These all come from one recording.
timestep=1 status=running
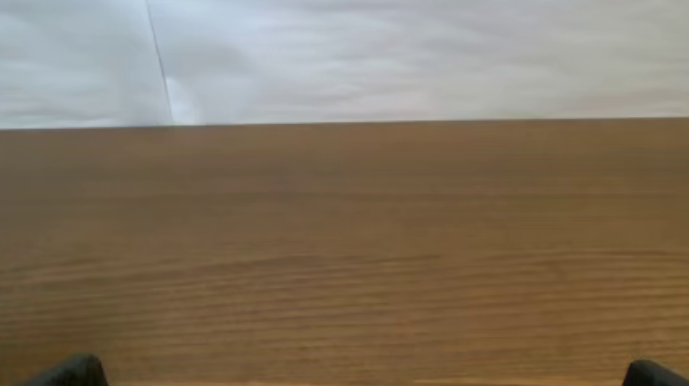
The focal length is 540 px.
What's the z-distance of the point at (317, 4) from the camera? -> 57.1 cm.
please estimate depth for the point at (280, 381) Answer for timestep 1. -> 30.5 cm.
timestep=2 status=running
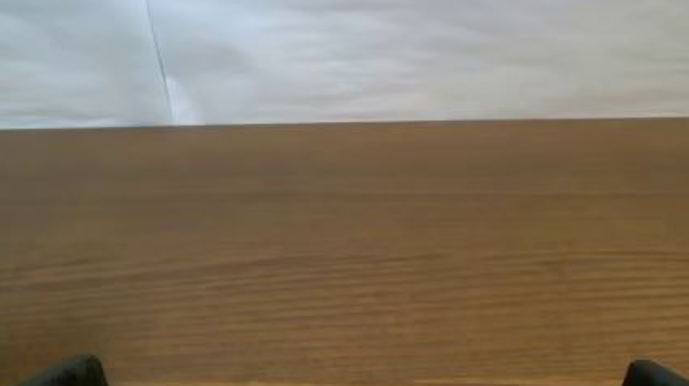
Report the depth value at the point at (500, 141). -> 57.4 cm.
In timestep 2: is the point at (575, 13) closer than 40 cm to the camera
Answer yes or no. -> No.
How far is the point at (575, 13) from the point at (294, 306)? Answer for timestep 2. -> 43.0 cm.
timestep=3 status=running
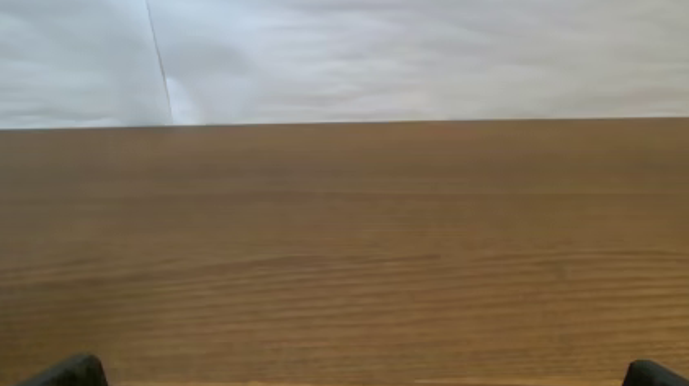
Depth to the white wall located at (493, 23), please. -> 57.1 cm.
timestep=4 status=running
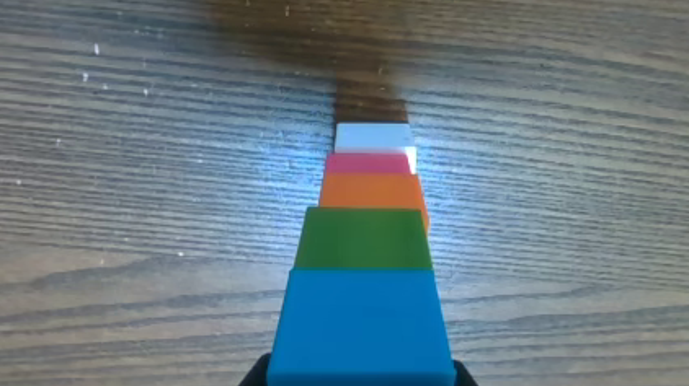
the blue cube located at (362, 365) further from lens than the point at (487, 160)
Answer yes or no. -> No.
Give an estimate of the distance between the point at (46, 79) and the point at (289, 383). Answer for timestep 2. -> 51.0 cm.
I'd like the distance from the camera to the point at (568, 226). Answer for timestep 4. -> 20.6 cm.
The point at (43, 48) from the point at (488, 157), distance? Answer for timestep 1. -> 50.1 cm.
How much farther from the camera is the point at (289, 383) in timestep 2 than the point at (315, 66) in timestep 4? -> 12.1 cm.
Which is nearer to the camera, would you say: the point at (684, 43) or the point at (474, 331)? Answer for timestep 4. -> The point at (684, 43).
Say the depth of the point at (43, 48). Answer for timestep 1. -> 60.9 cm.
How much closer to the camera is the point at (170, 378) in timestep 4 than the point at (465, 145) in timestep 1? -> 32.7 cm.
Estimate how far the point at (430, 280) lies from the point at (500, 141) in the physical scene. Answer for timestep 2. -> 25.3 cm.
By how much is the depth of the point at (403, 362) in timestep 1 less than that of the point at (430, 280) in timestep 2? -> 6.4 cm.
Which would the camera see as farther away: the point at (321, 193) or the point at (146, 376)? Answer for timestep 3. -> The point at (321, 193).
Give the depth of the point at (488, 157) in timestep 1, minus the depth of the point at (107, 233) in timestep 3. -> 8.9 cm.
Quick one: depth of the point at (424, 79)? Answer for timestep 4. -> 18.4 cm.
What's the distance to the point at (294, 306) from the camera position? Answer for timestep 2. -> 36.1 cm.
